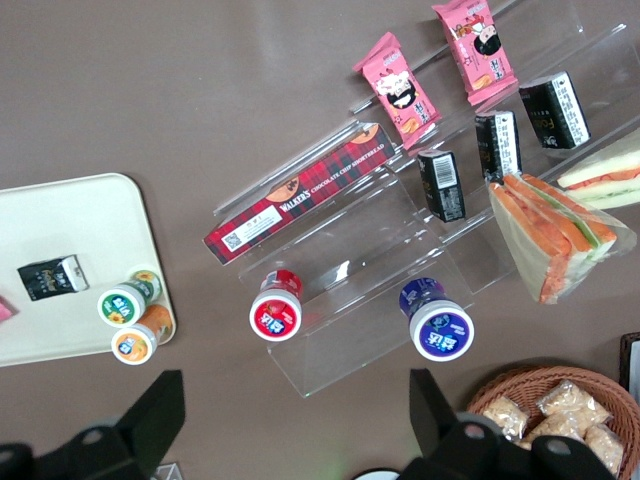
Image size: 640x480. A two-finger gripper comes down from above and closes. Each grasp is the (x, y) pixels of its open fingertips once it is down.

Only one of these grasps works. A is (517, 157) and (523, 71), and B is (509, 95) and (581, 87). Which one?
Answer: B

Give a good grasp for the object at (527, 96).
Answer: [[519, 129], [583, 96]]

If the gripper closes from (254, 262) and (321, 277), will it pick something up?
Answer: No

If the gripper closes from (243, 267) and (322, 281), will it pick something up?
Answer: No

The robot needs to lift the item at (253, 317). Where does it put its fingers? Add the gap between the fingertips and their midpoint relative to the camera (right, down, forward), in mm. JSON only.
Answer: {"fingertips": [[246, 298], [311, 313]], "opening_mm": 75, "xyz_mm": [-51, 73, 434]}

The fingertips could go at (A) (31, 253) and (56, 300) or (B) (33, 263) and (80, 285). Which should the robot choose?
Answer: A

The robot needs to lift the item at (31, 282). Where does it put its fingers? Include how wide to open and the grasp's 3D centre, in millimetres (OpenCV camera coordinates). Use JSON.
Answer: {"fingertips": [[47, 251], [66, 296]], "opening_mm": 73, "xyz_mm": [-394, 50, 564]}

